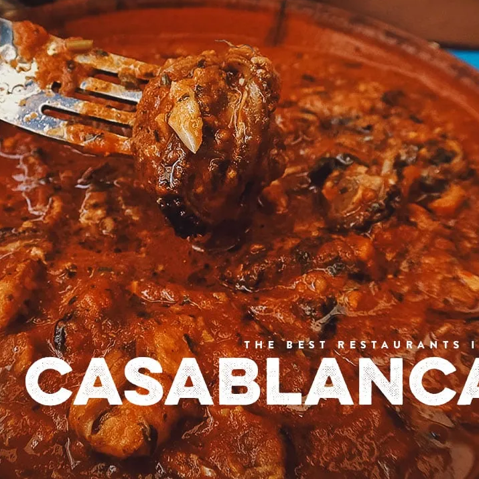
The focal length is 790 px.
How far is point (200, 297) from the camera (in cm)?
21.8
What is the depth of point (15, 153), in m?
0.26
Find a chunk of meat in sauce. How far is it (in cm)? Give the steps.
Location: (208, 137)
Edge pixels: (186, 236), (230, 47)
Apparent size = √((230 - 186)² + (236 - 47)²) = 194 px
True size ≈ 5.2 cm
Depth = focal length · true size / apparent size = 790 · 5.2 / 194 = 21.2 cm
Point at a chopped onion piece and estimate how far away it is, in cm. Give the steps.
Location: (186, 116)
Edge pixels: (177, 82), (194, 152)
Apparent size = √((194 - 177)² + (152 - 82)²) = 72 px
True size ≈ 1.9 cm
Depth = focal length · true size / apparent size = 790 · 1.9 / 72 = 20.8 cm
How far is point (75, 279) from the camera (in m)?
0.22
